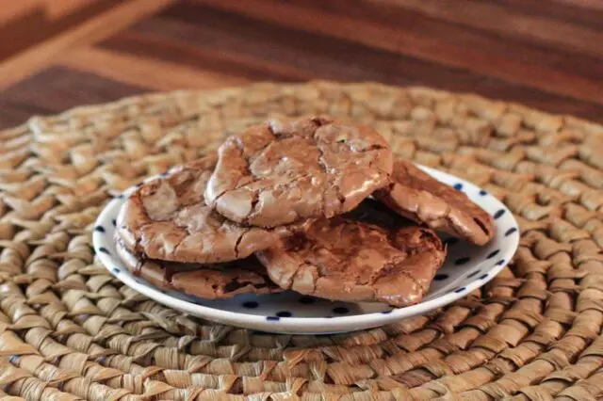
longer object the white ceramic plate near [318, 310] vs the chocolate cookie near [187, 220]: the white ceramic plate
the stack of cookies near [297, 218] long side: 151mm
